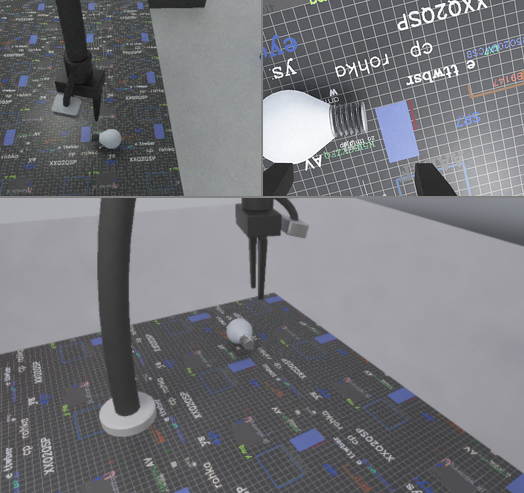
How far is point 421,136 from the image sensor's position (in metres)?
0.280

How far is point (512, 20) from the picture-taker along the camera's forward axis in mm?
262

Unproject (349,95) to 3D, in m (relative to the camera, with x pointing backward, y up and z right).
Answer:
(-0.268, 0.002, -0.038)

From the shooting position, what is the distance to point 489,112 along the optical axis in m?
0.279

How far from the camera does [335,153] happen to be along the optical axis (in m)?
0.279

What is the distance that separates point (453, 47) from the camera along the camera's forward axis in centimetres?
26.4

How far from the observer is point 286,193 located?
11.4 cm

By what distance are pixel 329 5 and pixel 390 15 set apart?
50 mm

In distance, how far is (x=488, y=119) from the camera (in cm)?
28.0

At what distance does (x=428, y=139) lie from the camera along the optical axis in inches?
11.08

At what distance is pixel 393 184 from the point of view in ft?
0.950

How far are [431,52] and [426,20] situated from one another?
0.027 metres

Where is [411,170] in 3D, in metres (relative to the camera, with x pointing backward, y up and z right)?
(-0.287, -0.067, 0.017)

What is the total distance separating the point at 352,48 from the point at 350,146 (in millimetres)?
87

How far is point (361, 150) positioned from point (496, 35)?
6.04 inches

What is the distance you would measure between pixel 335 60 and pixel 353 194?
12.6 cm

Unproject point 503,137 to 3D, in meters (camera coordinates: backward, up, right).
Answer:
(-0.285, -0.036, 0.100)
